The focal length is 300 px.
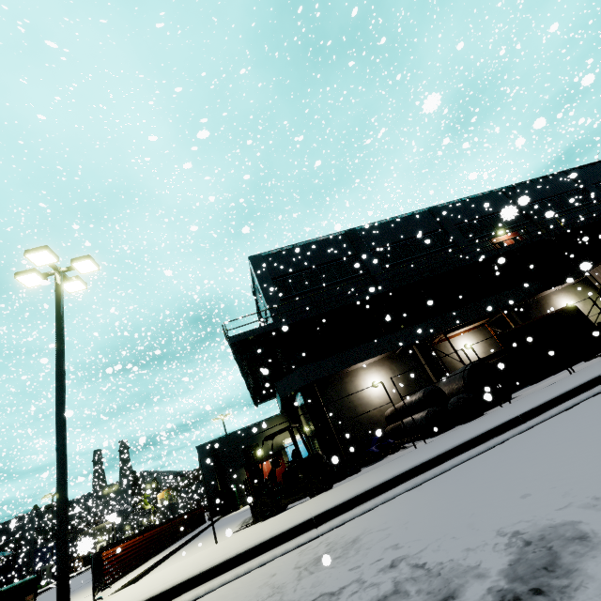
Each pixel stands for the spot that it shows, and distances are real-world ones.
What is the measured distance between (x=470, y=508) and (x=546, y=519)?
1.11m

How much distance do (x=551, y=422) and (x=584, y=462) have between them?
3275mm

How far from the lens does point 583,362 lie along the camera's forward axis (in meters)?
14.8

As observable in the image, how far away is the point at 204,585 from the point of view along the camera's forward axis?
498cm

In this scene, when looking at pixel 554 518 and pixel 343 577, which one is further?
pixel 343 577

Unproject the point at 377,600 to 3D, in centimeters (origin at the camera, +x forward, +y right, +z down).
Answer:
(245, 62, 245)

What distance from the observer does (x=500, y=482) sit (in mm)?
3891

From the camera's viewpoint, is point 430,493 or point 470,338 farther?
point 470,338

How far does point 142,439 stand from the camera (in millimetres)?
6992

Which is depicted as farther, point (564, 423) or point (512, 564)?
point (564, 423)

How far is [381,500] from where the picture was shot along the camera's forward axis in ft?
17.9

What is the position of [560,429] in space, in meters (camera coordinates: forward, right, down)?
(5.12, 4.42, 2.20)

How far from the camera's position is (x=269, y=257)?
895 inches

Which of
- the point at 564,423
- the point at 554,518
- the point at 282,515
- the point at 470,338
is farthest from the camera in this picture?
the point at 470,338

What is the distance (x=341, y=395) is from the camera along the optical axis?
1794cm

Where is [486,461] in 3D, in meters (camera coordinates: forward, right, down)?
(5.18, 3.22, 2.78)

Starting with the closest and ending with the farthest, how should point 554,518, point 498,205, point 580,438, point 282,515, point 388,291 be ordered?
point 554,518, point 580,438, point 282,515, point 388,291, point 498,205

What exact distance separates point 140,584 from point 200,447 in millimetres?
17797

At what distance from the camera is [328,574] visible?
3414 millimetres

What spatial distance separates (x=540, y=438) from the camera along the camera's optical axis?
5148 mm

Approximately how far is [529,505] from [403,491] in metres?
3.08

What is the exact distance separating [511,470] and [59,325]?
487 inches

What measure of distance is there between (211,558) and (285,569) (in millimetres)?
2644
